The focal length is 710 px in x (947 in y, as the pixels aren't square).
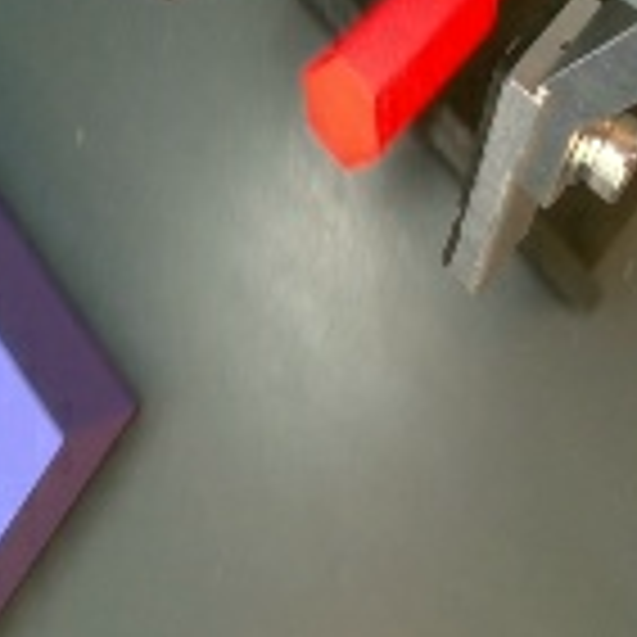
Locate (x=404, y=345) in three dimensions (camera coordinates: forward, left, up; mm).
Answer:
(238, -28, -6)

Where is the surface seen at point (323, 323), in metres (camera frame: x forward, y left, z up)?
(0.243, -0.001, -0.001)

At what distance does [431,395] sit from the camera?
237mm

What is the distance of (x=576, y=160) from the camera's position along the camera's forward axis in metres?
0.109

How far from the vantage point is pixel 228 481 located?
0.828 ft

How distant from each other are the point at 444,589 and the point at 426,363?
0.181ft

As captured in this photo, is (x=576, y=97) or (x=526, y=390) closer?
(x=576, y=97)

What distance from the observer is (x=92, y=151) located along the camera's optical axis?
257mm

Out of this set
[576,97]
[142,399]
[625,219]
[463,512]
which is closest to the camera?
[576,97]

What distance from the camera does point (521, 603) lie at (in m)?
0.235

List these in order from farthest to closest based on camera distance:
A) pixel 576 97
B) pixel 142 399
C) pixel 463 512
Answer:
pixel 142 399 > pixel 463 512 > pixel 576 97

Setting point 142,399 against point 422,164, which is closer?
point 422,164

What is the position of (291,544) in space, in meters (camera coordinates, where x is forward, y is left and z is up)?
(0.249, 0.010, -0.057)

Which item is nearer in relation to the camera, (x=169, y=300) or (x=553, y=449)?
(x=553, y=449)

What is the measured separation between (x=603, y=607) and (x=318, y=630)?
0.090 metres

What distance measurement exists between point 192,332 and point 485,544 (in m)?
0.112

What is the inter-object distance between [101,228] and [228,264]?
51 millimetres

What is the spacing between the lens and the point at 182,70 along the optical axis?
0.249 m

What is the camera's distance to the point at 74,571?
10.46 inches

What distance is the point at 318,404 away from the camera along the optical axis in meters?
0.245

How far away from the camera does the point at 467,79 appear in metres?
0.224

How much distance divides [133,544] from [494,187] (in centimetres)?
19.0

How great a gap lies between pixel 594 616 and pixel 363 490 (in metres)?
0.076
